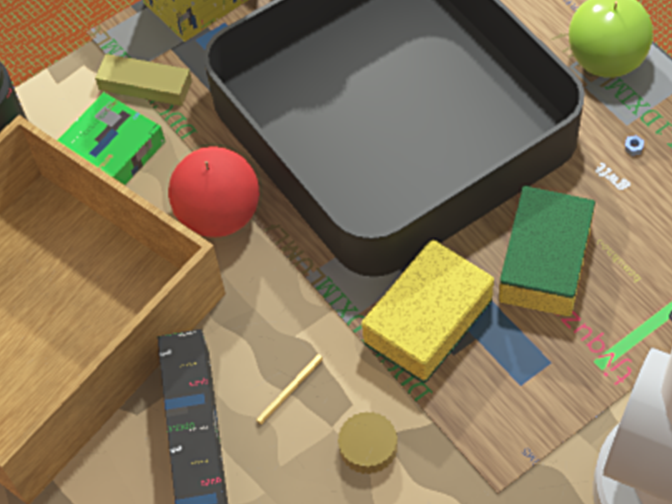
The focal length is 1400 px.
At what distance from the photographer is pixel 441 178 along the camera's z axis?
1.319 m

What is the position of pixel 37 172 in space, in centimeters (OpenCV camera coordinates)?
(-28.1, -7.5, 134.3)

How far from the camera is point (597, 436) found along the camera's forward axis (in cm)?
117.9

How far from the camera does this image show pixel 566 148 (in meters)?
1.302

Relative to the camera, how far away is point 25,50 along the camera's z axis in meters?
2.591

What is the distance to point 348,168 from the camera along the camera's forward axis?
4.367 feet

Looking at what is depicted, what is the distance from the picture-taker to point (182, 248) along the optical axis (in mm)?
1240

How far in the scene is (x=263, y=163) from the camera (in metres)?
1.324

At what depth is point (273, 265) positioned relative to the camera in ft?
4.221

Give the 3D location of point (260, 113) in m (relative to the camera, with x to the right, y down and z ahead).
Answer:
(-0.073, -0.134, 1.371)

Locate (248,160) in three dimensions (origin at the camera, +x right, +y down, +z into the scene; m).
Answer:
(-0.083, -0.087, 1.346)

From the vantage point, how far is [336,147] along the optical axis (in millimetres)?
1345
